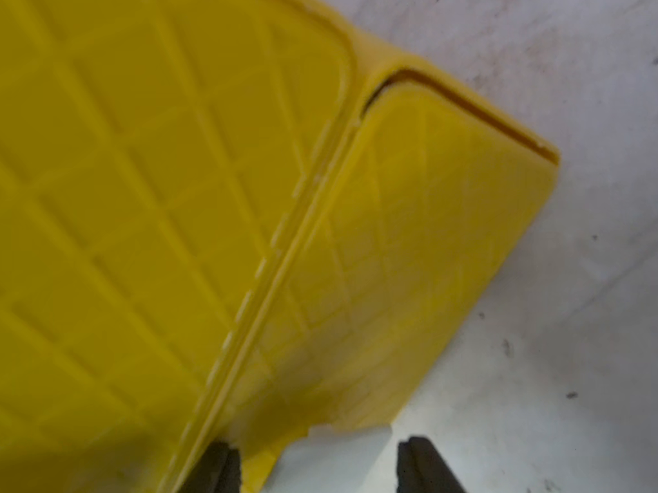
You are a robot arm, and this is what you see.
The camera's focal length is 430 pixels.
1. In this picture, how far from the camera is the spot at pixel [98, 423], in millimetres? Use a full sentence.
The estimated depth of the spot at pixel [98, 423] from the camera is 67 millimetres.
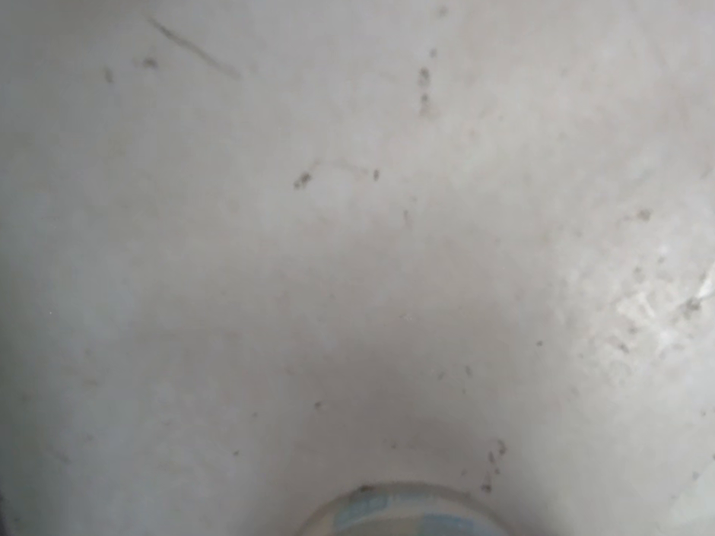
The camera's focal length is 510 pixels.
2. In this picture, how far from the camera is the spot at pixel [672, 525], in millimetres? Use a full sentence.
The estimated depth of the spot at pixel [672, 525] from the camera is 82 millimetres.
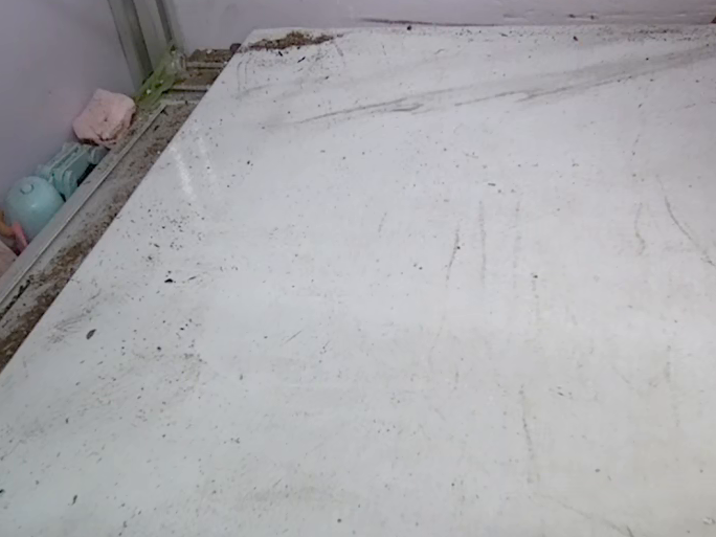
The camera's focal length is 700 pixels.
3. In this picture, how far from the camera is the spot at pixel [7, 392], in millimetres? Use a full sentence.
The estimated depth of the spot at pixel [7, 392] from the camera is 254 millimetres.
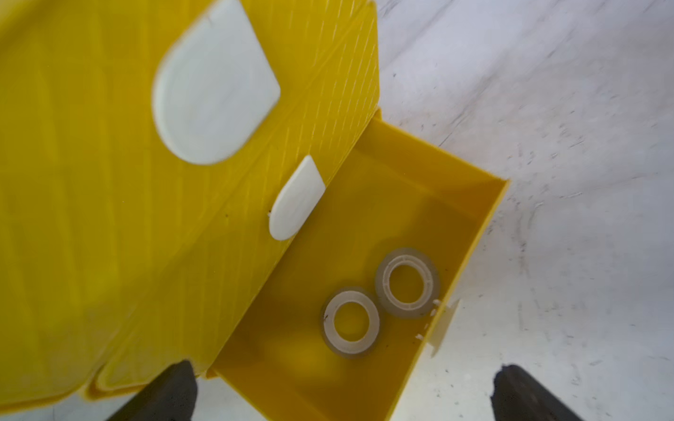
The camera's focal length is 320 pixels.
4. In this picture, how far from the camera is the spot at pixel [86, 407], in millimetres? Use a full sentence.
The estimated depth of the spot at pixel [86, 407] from the camera is 256 millimetres.
